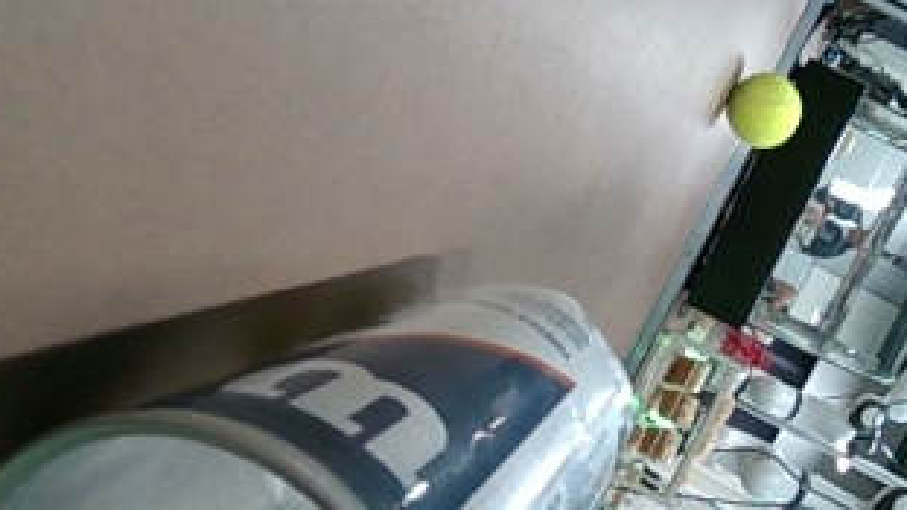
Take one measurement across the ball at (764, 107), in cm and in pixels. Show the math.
Physical span ≈ 6.5 cm
Endpoints: (764, 74), (764, 147)
Span in the image = 147 - 74 = 73 px
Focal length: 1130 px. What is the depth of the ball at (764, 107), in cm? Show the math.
Depth = focal length * physical span / span in the image = 1130 * 6.5 / 73 = 100.6 cm
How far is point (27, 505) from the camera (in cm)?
15.5
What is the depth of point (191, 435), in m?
0.148
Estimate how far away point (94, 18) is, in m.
0.129
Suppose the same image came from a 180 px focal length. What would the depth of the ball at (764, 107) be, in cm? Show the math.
Depth = focal length * physical span / span in the image = 180 * 6.5 / 73 = 16.0 cm
